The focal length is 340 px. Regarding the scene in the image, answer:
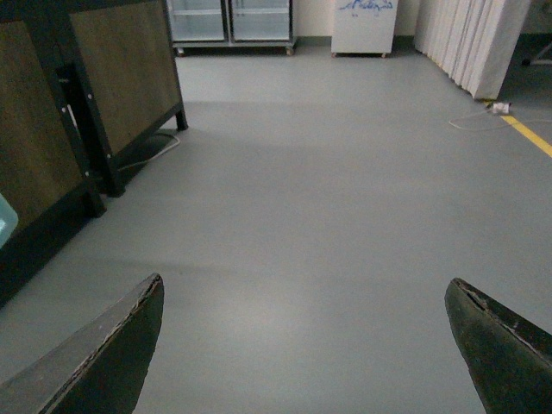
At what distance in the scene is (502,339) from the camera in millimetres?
77

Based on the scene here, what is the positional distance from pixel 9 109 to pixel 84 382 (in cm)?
96.9

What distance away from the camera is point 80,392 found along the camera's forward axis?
2.48 inches

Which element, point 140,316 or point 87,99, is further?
point 87,99

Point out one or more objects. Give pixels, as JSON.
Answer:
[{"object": "floor", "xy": [301, 198]}]

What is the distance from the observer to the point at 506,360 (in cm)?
7.6

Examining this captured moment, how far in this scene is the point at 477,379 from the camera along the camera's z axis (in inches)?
3.36

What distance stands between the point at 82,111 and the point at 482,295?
3.877 ft

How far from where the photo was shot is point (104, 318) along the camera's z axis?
75 mm

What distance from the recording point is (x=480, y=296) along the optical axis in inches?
3.39

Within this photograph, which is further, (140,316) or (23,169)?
(23,169)

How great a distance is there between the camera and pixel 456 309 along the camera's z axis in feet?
0.307

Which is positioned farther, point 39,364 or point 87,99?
point 87,99

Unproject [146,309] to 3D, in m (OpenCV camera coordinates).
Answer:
(-0.032, 0.024, 0.084)

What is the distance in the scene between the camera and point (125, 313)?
0.257 ft

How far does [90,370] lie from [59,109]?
1.074m

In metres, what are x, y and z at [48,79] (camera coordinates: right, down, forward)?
(-0.595, -0.344, 0.889)
